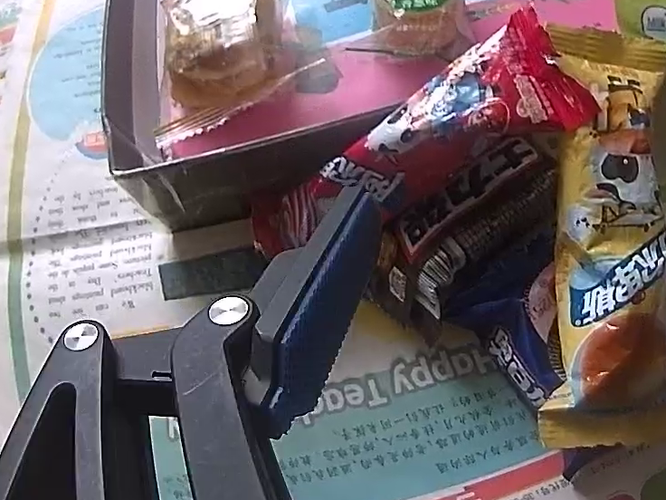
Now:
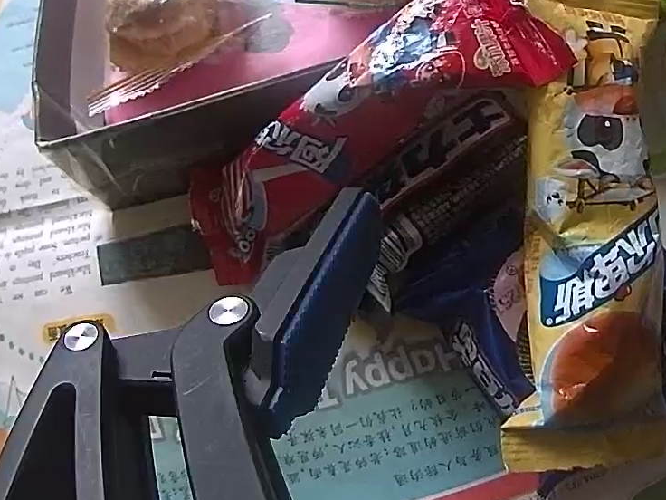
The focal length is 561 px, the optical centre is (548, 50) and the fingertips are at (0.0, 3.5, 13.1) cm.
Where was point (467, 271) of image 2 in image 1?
[502, 285]
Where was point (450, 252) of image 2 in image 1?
[487, 270]
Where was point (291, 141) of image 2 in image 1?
[356, 175]
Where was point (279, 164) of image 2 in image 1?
[343, 194]
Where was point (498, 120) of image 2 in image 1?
[528, 157]
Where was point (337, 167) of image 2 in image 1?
[395, 197]
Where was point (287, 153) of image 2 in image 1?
[351, 185]
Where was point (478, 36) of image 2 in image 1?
[519, 89]
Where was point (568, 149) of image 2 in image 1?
[593, 182]
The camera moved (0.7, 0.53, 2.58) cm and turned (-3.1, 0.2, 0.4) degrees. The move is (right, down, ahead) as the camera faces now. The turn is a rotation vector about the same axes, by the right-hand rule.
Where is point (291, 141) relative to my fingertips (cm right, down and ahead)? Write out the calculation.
Match in image 1: (356, 175)
Lens distortion: too large to triangulate
Depth by eye ≈ 12.1 cm
Right of the camera ≈ -6.0 cm
Down from the camera ≈ 2.1 cm
Offset = (right, down, depth) - fingertips = (-6.0, 2.1, 12.1) - (0.0, 3.5, 13.1) = (-6.0, -1.4, -1.0) cm
Would closing now pinch that exact spot? no
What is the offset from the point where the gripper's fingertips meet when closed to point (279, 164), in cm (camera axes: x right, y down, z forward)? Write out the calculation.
Match in image 1: (343, 194)
Lens distortion: too large to triangulate
Depth by eye ≈ 12.2 cm
Right of the camera ≈ -6.5 cm
Down from the camera ≈ 2.7 cm
Offset = (right, down, depth) - fingertips = (-6.5, 2.7, 12.2) - (0.0, 3.5, 13.1) = (-6.5, -0.8, -0.9) cm
Would closing now pinch that exact spot? no
